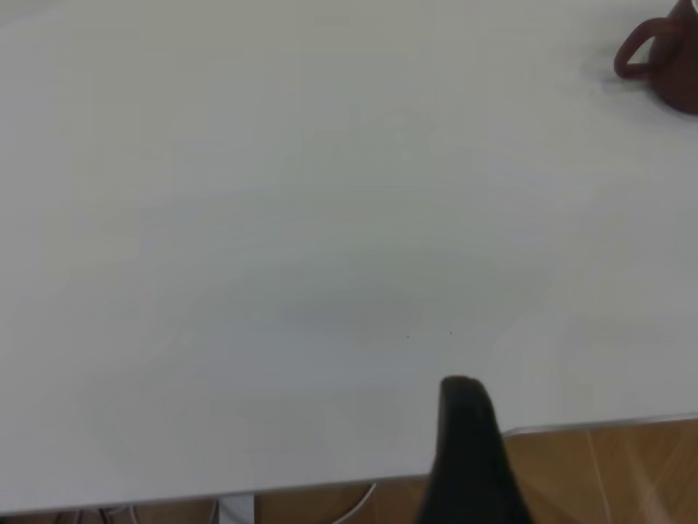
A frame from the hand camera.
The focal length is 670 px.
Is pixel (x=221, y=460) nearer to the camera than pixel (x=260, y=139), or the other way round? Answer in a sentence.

Pretty sure it's pixel (x=221, y=460).

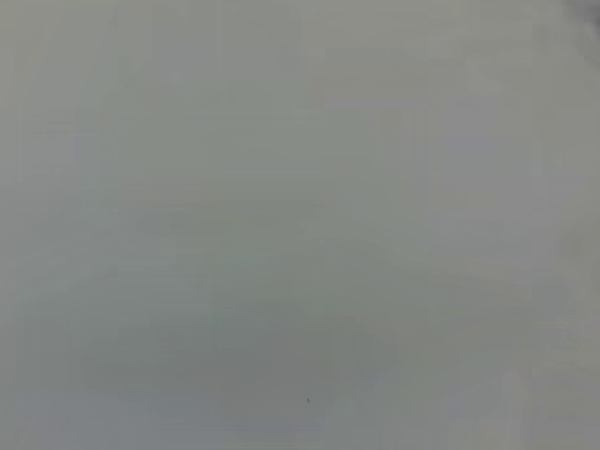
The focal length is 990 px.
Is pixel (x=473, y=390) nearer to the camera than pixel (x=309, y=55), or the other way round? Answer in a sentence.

Pretty sure it's pixel (x=473, y=390).

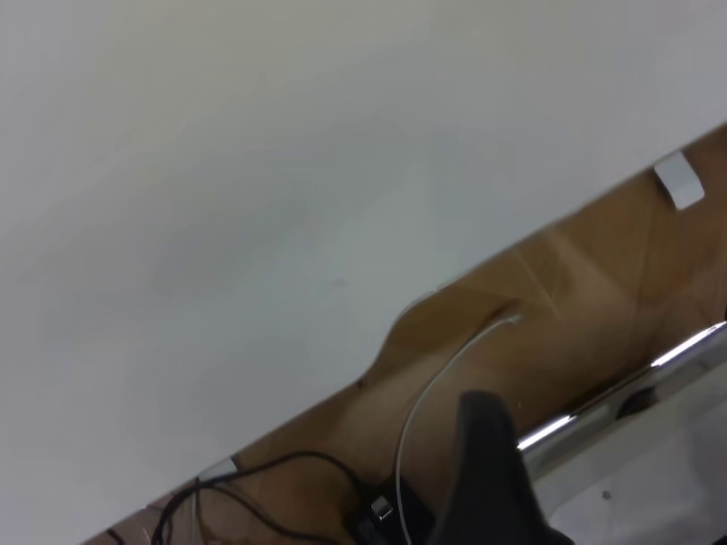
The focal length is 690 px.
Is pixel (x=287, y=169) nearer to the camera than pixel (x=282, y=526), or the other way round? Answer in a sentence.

Pretty sure it's pixel (x=287, y=169).

